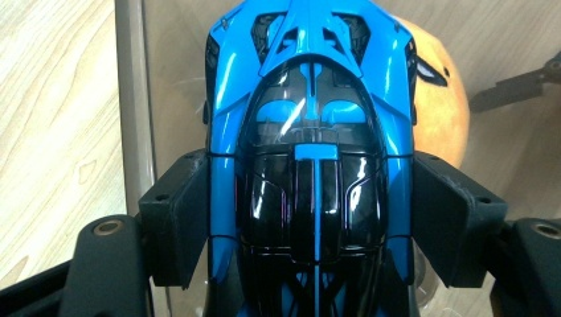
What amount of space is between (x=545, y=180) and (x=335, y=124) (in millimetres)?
224

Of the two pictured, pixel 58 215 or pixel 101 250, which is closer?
pixel 101 250

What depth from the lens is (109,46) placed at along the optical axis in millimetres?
237

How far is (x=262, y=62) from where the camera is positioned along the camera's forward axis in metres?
0.08

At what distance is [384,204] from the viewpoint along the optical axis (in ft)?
0.26

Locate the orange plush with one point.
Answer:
(439, 112)

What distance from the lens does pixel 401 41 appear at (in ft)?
0.26

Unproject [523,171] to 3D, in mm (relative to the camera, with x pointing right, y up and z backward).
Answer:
(179, -9, -210)

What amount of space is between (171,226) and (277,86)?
0.147 ft

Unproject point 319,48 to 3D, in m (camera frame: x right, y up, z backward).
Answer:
(0.011, 0.031, -0.080)

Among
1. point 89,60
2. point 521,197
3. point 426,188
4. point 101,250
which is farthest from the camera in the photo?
point 89,60

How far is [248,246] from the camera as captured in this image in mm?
75

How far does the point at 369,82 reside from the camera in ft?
0.26

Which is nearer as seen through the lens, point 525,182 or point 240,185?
point 240,185

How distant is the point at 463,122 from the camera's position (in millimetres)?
132

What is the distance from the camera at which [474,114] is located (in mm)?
218

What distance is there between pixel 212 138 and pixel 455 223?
0.07 m

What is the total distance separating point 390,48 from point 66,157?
0.25m
